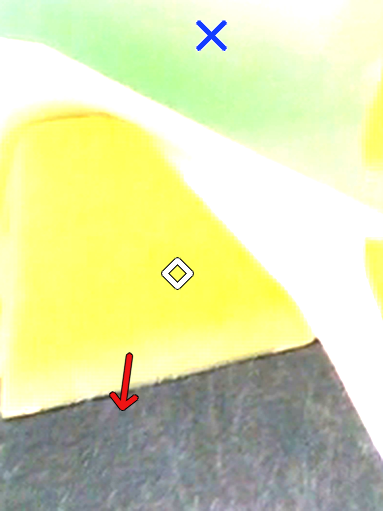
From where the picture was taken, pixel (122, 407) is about 7.2 centimeters away.
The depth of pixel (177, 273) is 8.1 centimeters.
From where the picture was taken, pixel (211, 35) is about 10.0 centimeters away.
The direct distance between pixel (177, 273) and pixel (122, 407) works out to 1.6 centimeters.
